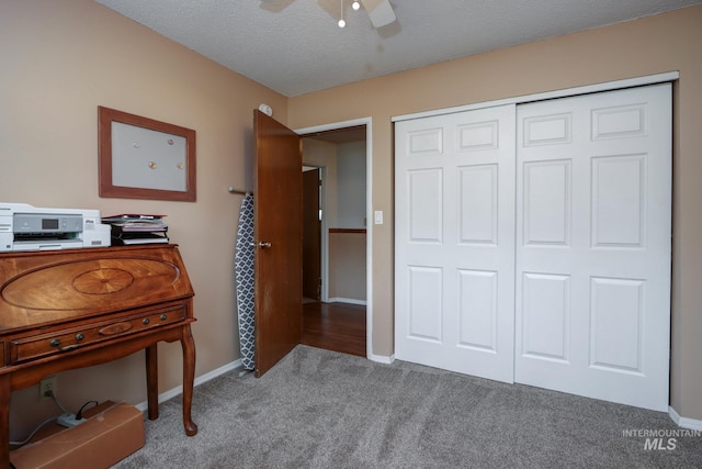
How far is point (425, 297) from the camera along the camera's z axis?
8.93 ft

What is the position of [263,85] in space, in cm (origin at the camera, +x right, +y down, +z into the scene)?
(-77, -131, 297)

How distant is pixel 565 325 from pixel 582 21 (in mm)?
1913

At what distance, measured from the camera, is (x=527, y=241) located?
238cm

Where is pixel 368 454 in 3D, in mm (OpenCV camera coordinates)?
(85, 1096, 1688)

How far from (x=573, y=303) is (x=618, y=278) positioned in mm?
300

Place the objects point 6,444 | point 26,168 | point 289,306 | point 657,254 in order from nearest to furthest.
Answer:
point 6,444 < point 26,168 < point 657,254 < point 289,306

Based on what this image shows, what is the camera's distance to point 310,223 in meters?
5.20

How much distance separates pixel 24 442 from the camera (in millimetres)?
1589

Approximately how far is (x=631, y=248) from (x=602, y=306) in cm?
40

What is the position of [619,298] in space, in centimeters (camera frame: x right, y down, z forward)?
(169, 40, 213)

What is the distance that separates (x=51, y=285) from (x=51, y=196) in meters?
0.61

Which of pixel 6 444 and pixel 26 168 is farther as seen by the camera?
pixel 26 168

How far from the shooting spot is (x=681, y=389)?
6.27 feet

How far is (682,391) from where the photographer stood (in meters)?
1.91

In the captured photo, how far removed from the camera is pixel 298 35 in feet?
7.16

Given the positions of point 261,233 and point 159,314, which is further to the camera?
point 261,233

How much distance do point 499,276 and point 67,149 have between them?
2739 millimetres

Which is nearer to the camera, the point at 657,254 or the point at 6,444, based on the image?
the point at 6,444

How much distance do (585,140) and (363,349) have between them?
235 cm

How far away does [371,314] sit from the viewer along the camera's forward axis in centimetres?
287

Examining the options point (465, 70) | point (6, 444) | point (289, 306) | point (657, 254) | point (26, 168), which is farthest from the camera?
point (289, 306)

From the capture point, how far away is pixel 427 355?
2.71 m
